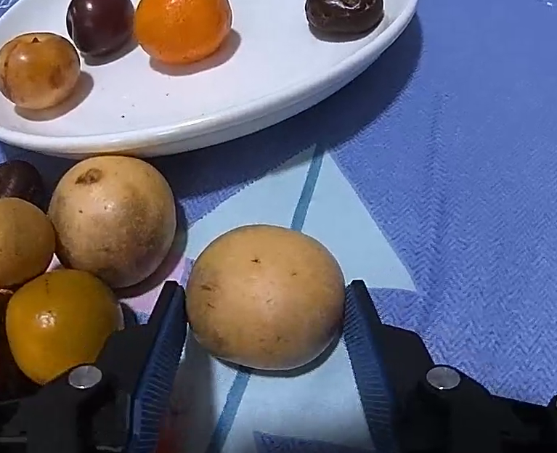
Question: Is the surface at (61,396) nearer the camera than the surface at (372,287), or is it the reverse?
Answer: Of the two, the surface at (61,396) and the surface at (372,287), the one nearest the camera is the surface at (61,396).

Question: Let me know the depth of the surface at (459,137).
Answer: The range from the camera to the surface at (459,137) is 17.3 cm.

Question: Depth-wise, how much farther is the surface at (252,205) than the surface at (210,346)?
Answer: From the camera, the surface at (252,205) is more distant than the surface at (210,346) by 4.6 cm.

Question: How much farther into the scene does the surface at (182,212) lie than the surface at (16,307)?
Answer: How much farther the surface at (182,212) is than the surface at (16,307) from the camera: 5.5 cm.

